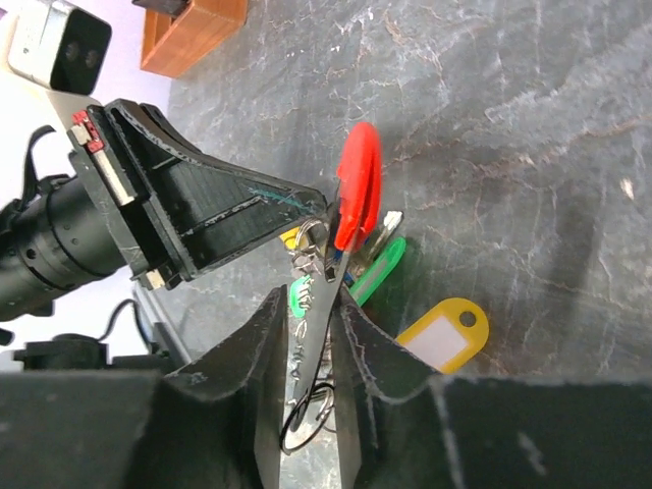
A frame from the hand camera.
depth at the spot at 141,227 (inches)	9.0
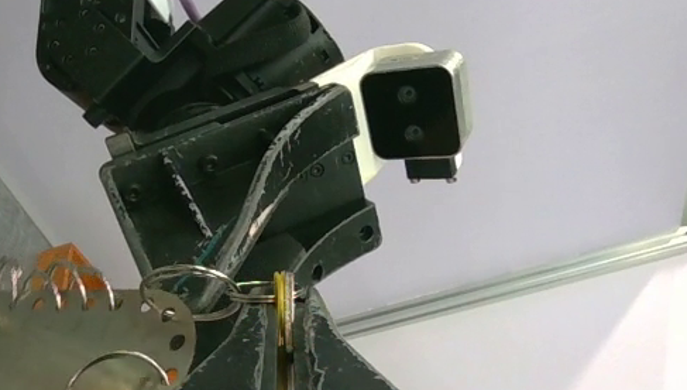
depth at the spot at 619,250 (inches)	41.6
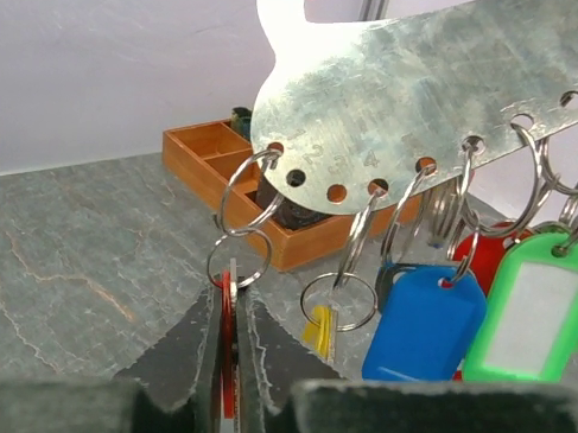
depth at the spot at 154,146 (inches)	31.2
